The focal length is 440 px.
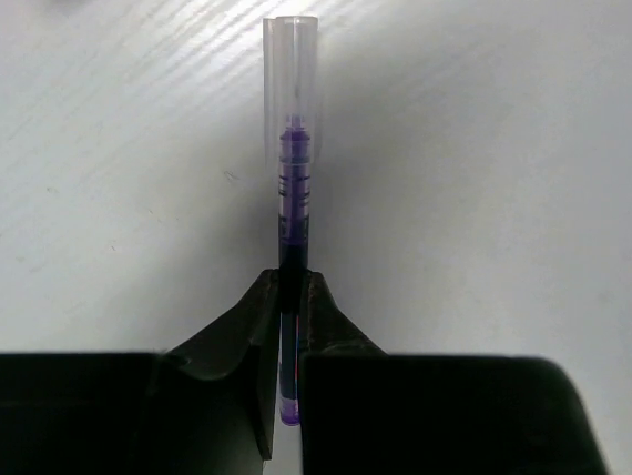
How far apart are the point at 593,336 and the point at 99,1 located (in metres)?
0.210

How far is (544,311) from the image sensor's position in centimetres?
16.8

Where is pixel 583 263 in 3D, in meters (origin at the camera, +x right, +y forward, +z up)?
(0.099, 0.161, -0.010)

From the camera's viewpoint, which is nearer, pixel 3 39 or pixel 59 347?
pixel 3 39

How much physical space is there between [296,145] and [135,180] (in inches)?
2.25

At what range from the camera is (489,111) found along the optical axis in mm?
139

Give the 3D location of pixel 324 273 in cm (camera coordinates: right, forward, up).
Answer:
(0.3, 15.9, -1.3)

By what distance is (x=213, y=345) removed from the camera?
83mm

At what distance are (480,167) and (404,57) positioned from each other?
0.146ft

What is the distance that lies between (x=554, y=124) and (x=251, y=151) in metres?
0.099

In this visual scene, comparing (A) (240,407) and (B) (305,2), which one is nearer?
(A) (240,407)

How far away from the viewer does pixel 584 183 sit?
0.149 meters

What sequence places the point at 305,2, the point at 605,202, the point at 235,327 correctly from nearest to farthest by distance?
the point at 235,327 < the point at 305,2 < the point at 605,202

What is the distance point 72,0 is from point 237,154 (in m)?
0.064

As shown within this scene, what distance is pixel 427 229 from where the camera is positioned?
15.4cm

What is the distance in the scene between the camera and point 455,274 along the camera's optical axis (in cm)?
16.1

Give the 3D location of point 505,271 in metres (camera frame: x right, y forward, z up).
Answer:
(0.070, 0.161, -0.012)

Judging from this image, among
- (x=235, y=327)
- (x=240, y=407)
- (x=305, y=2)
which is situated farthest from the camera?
(x=305, y=2)

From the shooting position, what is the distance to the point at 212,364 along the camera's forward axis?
0.236 ft

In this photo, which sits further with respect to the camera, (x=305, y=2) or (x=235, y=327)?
(x=305, y=2)

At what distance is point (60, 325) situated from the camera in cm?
16.4

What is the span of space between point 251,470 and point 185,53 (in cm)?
11.3

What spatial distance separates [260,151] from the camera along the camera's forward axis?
0.141m
